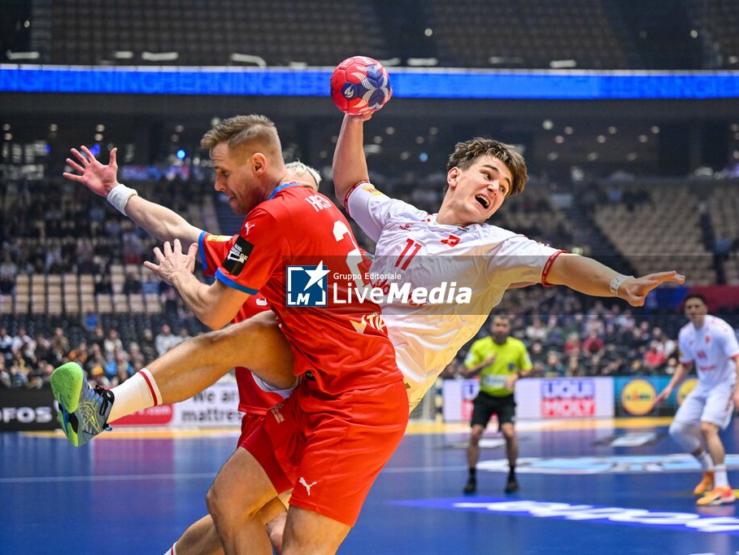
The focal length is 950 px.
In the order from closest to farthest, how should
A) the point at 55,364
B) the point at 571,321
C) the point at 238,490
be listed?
the point at 238,490 → the point at 55,364 → the point at 571,321

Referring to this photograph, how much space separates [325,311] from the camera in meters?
4.10

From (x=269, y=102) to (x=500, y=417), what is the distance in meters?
20.2

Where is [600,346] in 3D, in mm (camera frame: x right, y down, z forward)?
(5659, 1684, 23312)

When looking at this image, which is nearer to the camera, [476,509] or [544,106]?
[476,509]

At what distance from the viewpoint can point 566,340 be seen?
77.8 feet

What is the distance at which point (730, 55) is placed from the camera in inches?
1285

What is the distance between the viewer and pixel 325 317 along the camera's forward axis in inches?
161

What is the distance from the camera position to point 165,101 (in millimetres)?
29746

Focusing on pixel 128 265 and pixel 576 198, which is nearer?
pixel 128 265

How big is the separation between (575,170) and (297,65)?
1481 centimetres

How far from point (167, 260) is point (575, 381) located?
18412 mm

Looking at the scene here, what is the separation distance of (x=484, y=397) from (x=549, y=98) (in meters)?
21.3

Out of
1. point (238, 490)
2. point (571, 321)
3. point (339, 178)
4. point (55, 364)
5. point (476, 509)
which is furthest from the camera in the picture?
point (571, 321)

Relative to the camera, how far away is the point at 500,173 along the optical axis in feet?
15.5

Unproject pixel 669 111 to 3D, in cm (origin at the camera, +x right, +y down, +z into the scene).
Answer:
(1032, -569, 3274)

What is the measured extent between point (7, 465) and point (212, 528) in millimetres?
10132

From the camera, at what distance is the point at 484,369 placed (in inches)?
475

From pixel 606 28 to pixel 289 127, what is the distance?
11894mm

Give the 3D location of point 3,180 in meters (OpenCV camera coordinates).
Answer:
(-10.97, -2.91, 28.38)

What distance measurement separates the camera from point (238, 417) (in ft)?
66.4

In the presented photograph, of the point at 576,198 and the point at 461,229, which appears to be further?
the point at 576,198

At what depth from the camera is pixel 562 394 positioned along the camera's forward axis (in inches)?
850
